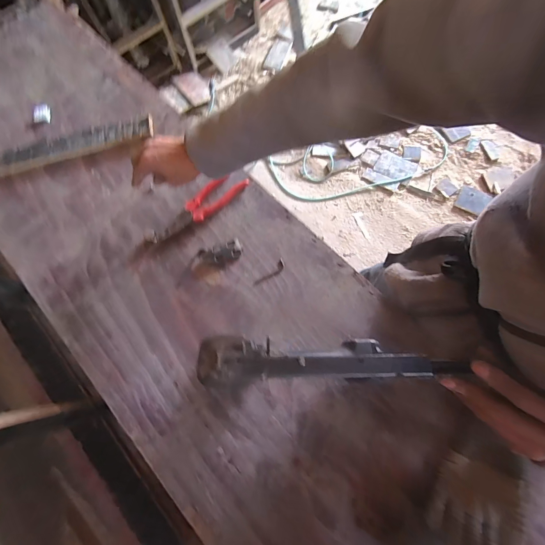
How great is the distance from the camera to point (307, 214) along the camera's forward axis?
1518 mm

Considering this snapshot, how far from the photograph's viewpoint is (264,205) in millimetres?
559

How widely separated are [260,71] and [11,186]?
1.70 meters

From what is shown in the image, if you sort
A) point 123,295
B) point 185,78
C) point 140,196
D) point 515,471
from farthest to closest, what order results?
point 185,78 > point 140,196 > point 123,295 > point 515,471

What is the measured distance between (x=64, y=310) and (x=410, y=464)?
1.965ft

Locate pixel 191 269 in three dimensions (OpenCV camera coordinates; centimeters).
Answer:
(-14.5, -0.6, 52.8)

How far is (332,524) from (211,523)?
0.17m

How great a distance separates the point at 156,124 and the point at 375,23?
50.1 cm

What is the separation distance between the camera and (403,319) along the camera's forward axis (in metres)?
0.48

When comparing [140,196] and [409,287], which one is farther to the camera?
[140,196]

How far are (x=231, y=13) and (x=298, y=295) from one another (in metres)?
2.19

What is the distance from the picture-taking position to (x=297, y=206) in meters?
1.53

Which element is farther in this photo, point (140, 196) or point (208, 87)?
point (208, 87)

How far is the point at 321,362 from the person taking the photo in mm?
285

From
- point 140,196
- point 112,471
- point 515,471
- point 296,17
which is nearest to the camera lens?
point 515,471

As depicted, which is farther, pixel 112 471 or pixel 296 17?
pixel 296 17

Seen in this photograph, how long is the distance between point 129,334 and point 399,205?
1.41m

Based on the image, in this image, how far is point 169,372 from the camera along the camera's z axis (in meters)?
0.48

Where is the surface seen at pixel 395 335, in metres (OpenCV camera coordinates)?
(0.196, 0.100, 0.470)

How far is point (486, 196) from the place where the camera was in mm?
1474

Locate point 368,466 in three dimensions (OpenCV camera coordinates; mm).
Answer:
(138, 278, 424)

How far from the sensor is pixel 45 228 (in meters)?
0.56

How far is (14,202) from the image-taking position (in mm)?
579
